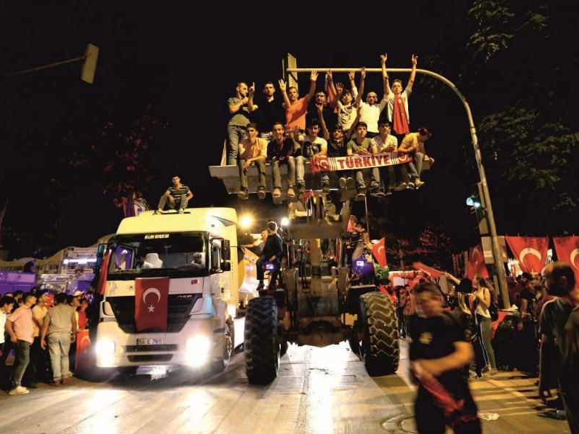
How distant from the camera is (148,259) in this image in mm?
9441

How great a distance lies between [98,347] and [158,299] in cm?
163

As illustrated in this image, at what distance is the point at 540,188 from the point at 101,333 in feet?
44.3

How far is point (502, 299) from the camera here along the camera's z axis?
30.8ft

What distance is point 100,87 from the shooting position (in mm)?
14453

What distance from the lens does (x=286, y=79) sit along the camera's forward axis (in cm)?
1040

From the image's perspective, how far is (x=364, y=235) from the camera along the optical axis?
32.1ft

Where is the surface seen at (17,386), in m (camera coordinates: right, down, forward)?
(-5.71, 3.57, 8.47)

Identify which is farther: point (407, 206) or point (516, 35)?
point (407, 206)

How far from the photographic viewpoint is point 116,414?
6.44 metres

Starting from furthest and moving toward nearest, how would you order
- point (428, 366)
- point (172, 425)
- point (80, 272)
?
point (80, 272) → point (172, 425) → point (428, 366)

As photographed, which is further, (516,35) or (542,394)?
(516,35)

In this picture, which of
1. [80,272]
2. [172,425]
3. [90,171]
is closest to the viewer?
[172,425]

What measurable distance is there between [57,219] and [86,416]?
51.8ft

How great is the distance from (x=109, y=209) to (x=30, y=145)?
1925 centimetres

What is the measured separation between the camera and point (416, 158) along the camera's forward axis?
358 inches

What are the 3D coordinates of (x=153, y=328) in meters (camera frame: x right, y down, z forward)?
(-2.90, 2.40, 8.60)

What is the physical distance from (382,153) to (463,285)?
3494 millimetres

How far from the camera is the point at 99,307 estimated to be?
896 cm

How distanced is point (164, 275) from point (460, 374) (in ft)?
22.8

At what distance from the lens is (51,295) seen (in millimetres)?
16039

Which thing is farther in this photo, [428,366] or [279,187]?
[279,187]

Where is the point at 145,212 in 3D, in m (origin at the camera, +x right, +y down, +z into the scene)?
(-3.79, -0.12, 10.61)
